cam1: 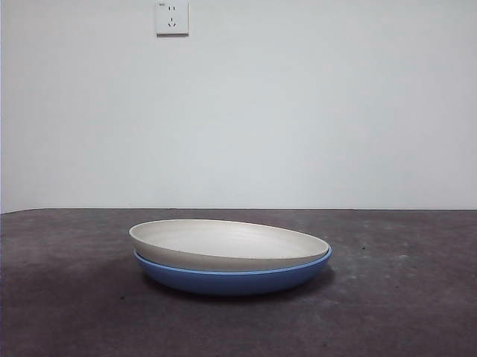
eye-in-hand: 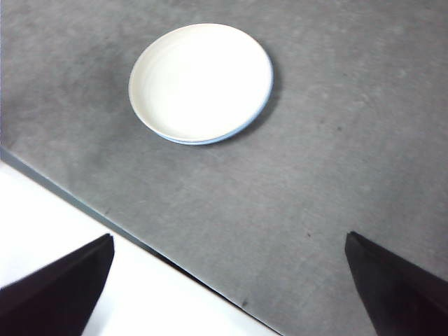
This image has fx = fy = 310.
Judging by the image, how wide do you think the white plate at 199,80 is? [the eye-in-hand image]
7.9in.

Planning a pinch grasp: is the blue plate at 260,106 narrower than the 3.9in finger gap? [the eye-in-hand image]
No.

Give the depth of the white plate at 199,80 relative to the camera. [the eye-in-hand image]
18.8in.

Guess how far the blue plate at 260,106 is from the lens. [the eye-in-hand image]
16.6in.

